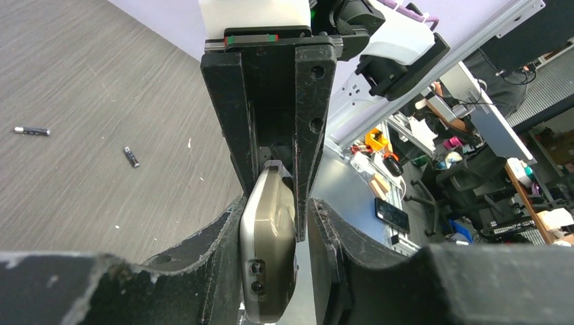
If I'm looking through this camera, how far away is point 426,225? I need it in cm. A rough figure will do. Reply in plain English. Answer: Maybe 269 cm.
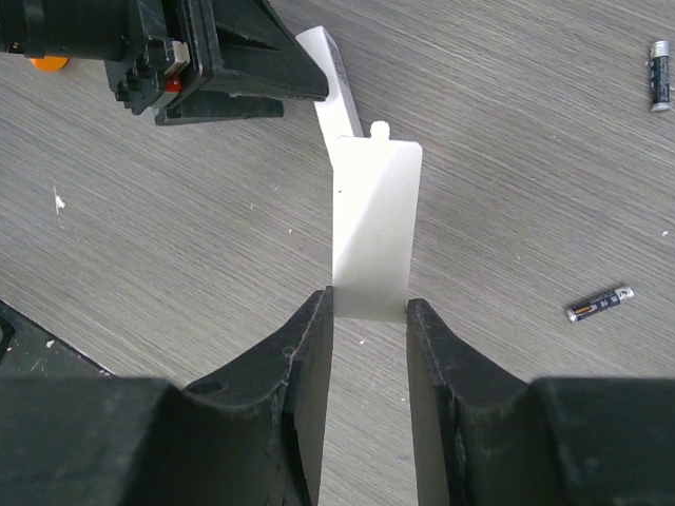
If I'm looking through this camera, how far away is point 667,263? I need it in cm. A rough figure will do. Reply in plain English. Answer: Maybe 27 cm.
